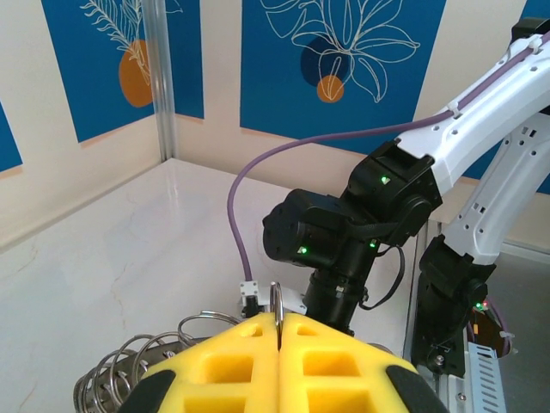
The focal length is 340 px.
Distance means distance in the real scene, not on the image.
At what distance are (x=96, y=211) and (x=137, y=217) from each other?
9.7 cm

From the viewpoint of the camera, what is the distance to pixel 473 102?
1.084 ft

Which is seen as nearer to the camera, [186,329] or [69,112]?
[186,329]

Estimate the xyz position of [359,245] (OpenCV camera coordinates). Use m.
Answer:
(0.082, 0.039, 0.330)

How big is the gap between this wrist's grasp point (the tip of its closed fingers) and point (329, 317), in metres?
0.28

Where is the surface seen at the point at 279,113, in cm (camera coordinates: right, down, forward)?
(1.0, -22.9, 83.6)

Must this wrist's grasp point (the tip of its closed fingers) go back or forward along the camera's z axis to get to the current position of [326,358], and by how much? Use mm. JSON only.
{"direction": "back", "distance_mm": 22}

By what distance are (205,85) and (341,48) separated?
369mm

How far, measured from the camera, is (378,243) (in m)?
0.34

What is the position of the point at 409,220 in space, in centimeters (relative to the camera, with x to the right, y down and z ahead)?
(12.9, 1.4, 32.4)

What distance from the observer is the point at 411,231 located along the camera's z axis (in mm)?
336

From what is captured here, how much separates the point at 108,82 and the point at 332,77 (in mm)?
515

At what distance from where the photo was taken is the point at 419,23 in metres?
0.63

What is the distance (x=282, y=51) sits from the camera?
76.5 centimetres

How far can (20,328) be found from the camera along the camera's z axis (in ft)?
1.59

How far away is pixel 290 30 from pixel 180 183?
0.45 metres

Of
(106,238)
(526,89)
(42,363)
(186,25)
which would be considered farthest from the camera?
(186,25)

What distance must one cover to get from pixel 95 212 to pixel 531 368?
2.755ft

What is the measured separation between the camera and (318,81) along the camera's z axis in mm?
762

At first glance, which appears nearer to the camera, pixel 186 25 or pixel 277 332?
pixel 277 332

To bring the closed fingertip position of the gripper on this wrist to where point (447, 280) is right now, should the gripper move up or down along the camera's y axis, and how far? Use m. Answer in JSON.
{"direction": "down", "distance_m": 0.069}

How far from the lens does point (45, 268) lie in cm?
58.9

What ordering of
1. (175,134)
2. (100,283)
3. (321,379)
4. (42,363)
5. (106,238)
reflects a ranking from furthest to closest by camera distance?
(175,134) → (106,238) → (100,283) → (42,363) → (321,379)

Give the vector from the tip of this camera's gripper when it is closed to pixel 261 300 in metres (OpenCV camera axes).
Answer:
(-0.017, 0.069, 0.276)

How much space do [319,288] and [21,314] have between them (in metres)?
0.46

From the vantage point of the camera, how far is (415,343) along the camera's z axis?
19.67 inches

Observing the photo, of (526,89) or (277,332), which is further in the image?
(526,89)
